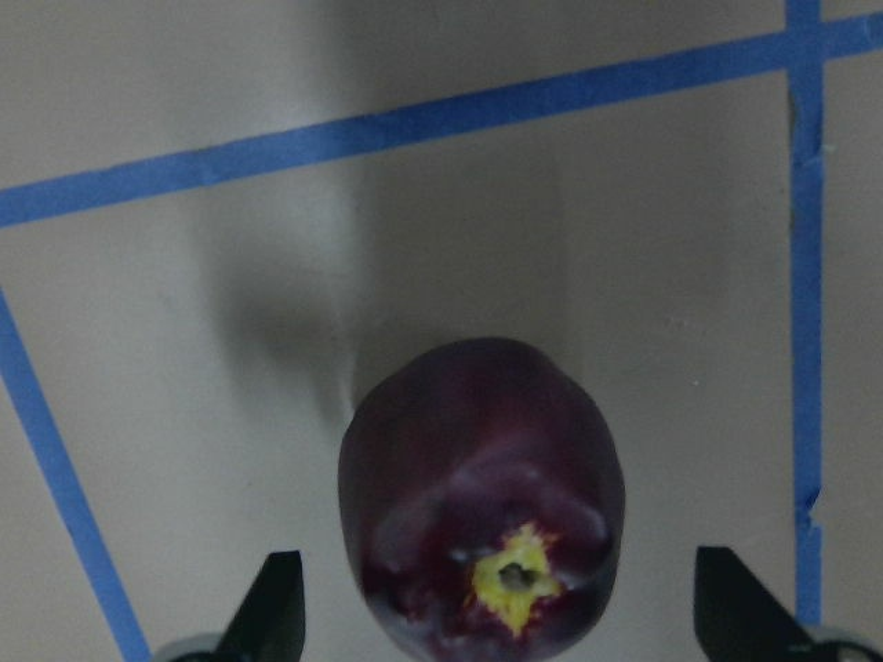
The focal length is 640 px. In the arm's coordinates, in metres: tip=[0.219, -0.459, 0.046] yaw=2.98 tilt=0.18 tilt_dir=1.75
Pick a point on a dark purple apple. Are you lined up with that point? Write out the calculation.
Dark purple apple: pixel (483, 483)
Going straight down, the gripper lands at: (494, 562)
Offset right in the image ≈ -0.005 m
Offset up in the image ≈ 0.035 m
Image right, in the arm's axes = (cos(yaw), sin(yaw)) = (cos(2.98), sin(2.98)) = (-0.987, 0.161)
Image up, in the arm's axes = (-sin(yaw), cos(yaw)) = (-0.161, -0.987)
Move = offset right · image right + offset up · image up = -0.005 · (-0.987, 0.161) + 0.035 · (-0.161, -0.987) = (-0.001, -0.035) m
Goal = tip + move = (0.219, -0.459) + (-0.001, -0.035) = (0.218, -0.494) m
Distance to move = √((-0.001)² + (-0.035)²) = 0.035 m
Lined up (within 0.02 m)? 0.035 ≥ 0.02, so no
